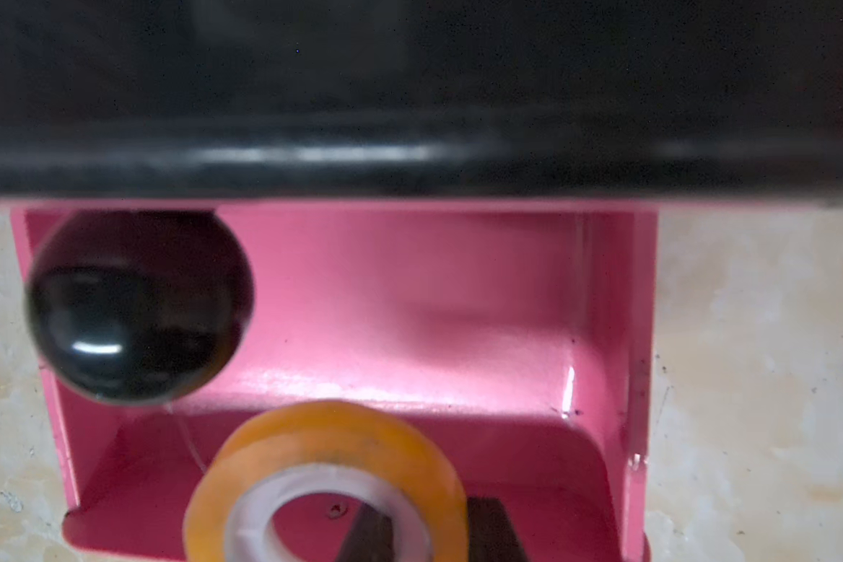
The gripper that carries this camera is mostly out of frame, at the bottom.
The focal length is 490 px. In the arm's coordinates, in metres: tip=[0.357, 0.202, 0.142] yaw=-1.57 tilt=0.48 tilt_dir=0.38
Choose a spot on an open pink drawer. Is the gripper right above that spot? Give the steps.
Open pink drawer: pixel (440, 318)
Spot straight below the gripper: (426, 540)
Error right in the image ~ -0.008 m (as if seen from straight overhead; perspective puts the point's pixel right of the landing spot)
Error up in the image ~ 0.032 m
Image right, in the arm's axes = (cos(yaw), sin(yaw)) = (cos(-1.57), sin(-1.57)) = (0.001, -1.000)
Image up, in the arm's axes = (-sin(yaw), cos(yaw)) = (1.000, 0.001)
Move = error right * image right + error up * image up = -0.008 * (0.001, -1.000) + 0.032 * (1.000, 0.001) = (0.032, 0.008) m
New position = tip + move = (0.357, 0.202) + (0.032, 0.008) = (0.389, 0.210) m
Length of the move = sqrt(0.032**2 + 0.008**2) = 0.033 m
Lined up (within 0.02 m)? 0.033 >= 0.02, so no
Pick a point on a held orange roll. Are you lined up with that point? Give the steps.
Held orange roll: pixel (327, 437)
Spot straight below the gripper: (426, 540)
Error right in the image ~ -0.016 m
Error up in the image ~ 0.022 m
Image right, in the arm's axes = (cos(yaw), sin(yaw)) = (cos(-1.57), sin(-1.57)) = (0.001, -1.000)
Image up, in the arm's axes = (-sin(yaw), cos(yaw)) = (1.000, 0.001)
Move = error right * image right + error up * image up = -0.016 * (0.001, -1.000) + 0.022 * (1.000, 0.001) = (0.022, 0.016) m
New position = tip + move = (0.357, 0.202) + (0.022, 0.016) = (0.379, 0.218) m
Length of the move = sqrt(0.022**2 + 0.016**2) = 0.027 m
Lined up (within 0.02 m)? 0.027 >= 0.02, so no
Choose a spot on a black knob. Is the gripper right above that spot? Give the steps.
Black knob: pixel (136, 305)
Spot straight below the gripper: (426, 540)
Error right in the image ~ -0.035 m
Error up in the image ~ 0.045 m
Image right, in the arm's axes = (cos(yaw), sin(yaw)) = (cos(-1.57), sin(-1.57)) = (0.001, -1.000)
Image up, in the arm's axes = (-sin(yaw), cos(yaw)) = (1.000, 0.001)
Move = error right * image right + error up * image up = -0.035 * (0.001, -1.000) + 0.045 * (1.000, 0.001) = (0.045, 0.035) m
New position = tip + move = (0.357, 0.202) + (0.045, 0.035) = (0.402, 0.237) m
Length of the move = sqrt(0.045**2 + 0.035**2) = 0.057 m
Lined up (within 0.02 m)? 0.057 >= 0.02, so no
